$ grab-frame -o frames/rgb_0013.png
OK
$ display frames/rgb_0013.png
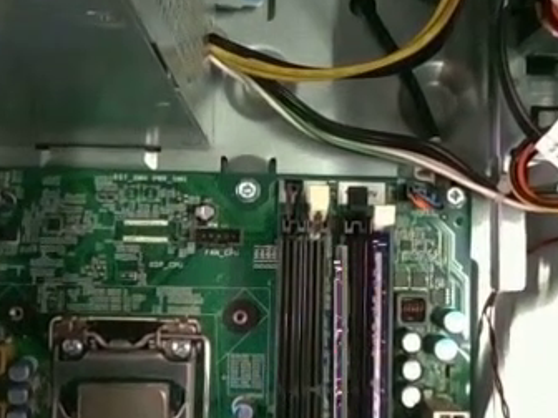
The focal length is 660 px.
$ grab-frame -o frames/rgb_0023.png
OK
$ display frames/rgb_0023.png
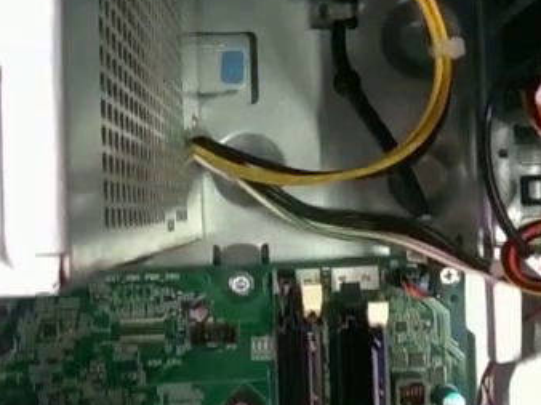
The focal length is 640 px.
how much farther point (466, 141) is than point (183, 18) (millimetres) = 32
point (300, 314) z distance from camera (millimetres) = 216
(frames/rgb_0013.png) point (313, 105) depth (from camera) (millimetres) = 240
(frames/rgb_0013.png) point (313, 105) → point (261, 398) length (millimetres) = 106
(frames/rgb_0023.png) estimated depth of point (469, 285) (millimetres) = 227
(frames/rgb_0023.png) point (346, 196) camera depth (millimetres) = 231
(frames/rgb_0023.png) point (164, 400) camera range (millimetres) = 221
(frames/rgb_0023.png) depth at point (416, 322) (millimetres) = 220
